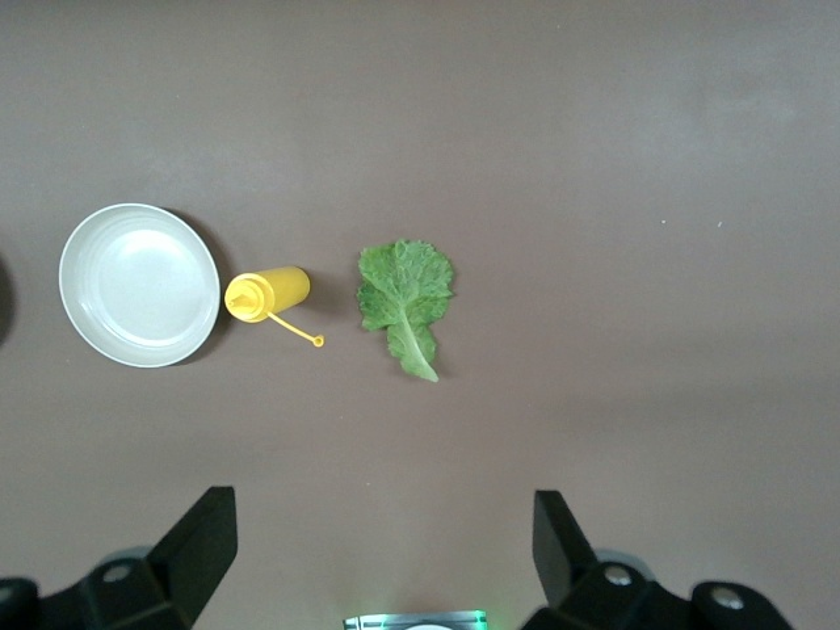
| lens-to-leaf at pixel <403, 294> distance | 596 mm |
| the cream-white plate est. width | 197 mm |
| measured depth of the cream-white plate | 625 mm |
